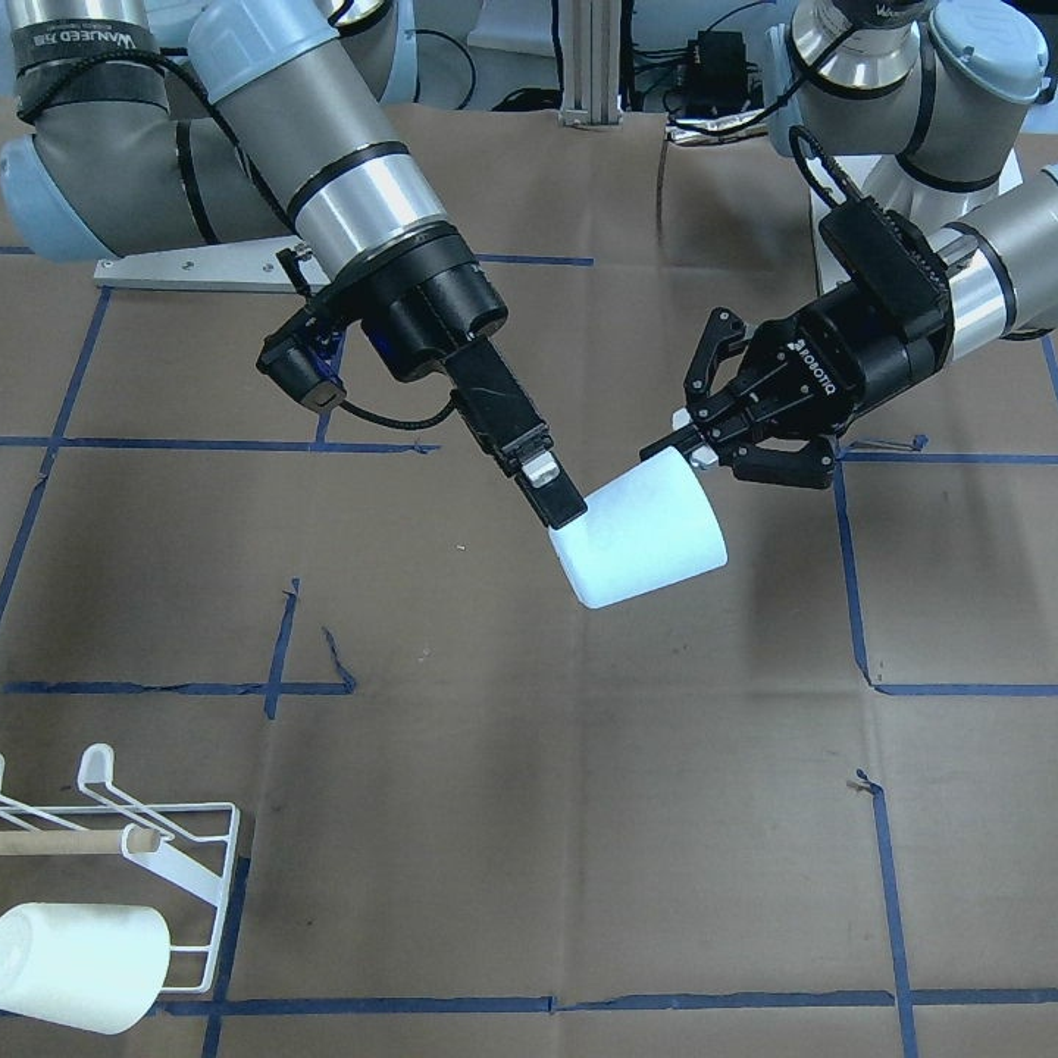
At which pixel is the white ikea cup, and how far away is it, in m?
(99, 969), 0.607 m
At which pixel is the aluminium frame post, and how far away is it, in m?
(591, 27), 1.091 m
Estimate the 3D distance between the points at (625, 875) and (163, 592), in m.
0.46
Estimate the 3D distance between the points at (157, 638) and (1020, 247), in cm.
73.1
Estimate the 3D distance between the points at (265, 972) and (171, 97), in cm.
75.3
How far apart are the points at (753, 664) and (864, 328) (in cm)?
36.7
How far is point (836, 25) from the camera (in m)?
0.86
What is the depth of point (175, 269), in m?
1.04
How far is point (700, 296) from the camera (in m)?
1.08
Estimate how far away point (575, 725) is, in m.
0.84
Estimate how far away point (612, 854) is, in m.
0.79
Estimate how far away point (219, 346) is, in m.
1.01
